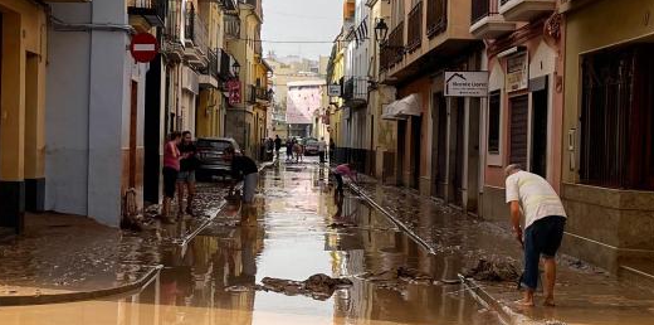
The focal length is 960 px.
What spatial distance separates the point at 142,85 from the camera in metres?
20.0

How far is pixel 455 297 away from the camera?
1125 cm

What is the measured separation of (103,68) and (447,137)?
1323cm

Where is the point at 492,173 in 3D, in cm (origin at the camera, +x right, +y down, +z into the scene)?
(362, 23, 2166)

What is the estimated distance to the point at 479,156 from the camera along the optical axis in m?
23.5

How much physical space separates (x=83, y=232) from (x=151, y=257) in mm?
2669

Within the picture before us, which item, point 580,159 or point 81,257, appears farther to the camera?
point 580,159

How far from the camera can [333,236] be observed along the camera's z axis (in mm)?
17750

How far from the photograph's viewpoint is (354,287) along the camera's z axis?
458 inches

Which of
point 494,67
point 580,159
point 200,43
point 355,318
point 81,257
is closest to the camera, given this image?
point 355,318

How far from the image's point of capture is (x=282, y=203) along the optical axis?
1029 inches

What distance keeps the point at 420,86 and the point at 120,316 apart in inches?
984

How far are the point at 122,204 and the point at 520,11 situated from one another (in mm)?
7752

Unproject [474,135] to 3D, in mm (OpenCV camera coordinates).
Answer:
(3616, -671, 24181)

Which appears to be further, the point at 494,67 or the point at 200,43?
the point at 200,43

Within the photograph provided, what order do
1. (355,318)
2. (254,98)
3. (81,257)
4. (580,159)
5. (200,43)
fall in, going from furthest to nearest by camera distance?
(254,98), (200,43), (580,159), (81,257), (355,318)

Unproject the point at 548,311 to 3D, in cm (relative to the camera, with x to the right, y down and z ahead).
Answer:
(223, 151, 1004)

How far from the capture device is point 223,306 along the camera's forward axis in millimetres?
9922

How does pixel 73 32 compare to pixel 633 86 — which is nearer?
pixel 633 86

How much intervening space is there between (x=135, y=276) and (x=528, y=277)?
4.43 m

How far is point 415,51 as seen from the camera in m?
28.4

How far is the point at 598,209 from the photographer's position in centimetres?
1349

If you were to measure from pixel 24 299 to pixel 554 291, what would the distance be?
585cm
